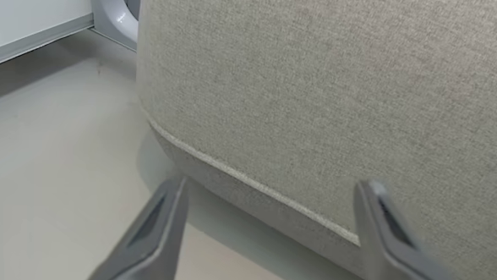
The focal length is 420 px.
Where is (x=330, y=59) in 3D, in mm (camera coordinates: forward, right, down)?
(265, 53, -52)

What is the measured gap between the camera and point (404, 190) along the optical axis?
0.916 feet

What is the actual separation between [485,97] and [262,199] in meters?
0.196

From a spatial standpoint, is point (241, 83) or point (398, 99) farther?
point (241, 83)

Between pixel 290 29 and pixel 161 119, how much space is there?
154 mm

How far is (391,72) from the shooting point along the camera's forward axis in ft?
0.822

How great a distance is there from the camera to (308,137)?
297 mm

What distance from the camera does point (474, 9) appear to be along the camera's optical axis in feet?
0.746

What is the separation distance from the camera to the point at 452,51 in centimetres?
23.3

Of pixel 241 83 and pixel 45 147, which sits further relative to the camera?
pixel 45 147

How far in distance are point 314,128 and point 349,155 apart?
0.100 feet

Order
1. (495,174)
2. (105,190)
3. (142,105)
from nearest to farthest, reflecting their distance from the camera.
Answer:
(495,174) → (142,105) → (105,190)

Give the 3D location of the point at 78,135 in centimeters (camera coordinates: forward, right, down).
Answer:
(52.0, -21.2, -0.5)

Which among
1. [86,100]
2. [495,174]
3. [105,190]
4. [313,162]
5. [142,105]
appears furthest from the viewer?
[86,100]

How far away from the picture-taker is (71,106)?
558 mm

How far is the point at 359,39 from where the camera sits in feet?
0.830

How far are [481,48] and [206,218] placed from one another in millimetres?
319

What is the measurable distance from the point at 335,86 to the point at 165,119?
0.165 m

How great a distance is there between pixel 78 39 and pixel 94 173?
29.8 centimetres

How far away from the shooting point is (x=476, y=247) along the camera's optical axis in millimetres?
272

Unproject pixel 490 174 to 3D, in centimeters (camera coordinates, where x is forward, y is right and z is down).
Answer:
(24.5, 14.9, 2.0)

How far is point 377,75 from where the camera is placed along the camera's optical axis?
0.255 metres
